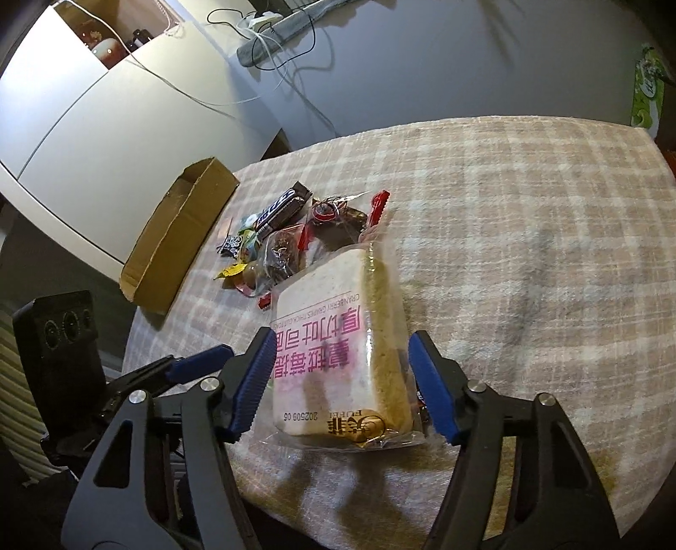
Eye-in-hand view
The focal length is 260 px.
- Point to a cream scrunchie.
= No cream scrunchie in view.
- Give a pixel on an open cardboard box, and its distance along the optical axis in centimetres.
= 182,229, 33 cm
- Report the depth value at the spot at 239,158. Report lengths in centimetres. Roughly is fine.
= 66
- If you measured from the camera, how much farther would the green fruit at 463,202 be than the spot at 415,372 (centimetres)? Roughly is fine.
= Can't see any green fruit.
